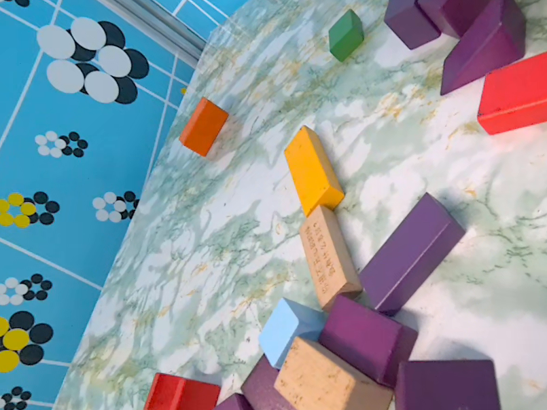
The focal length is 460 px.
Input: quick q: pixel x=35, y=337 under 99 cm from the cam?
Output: yes
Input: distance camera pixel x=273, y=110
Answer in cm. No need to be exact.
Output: Looking through the camera, pixel x=273, y=110 is about 49 cm away.
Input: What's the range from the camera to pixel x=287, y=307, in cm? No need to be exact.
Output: Pixel x=287, y=307 is at a depth of 27 cm.
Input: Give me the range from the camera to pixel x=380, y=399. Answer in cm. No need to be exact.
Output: From the lens, pixel x=380, y=399 is about 21 cm away.
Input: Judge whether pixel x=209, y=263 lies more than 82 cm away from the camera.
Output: no
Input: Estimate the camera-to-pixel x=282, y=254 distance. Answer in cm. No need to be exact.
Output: Along the camera's viewing axis, pixel x=282, y=254 is 35 cm out.
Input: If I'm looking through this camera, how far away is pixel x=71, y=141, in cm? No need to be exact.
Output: Pixel x=71, y=141 has a depth from the camera of 79 cm.
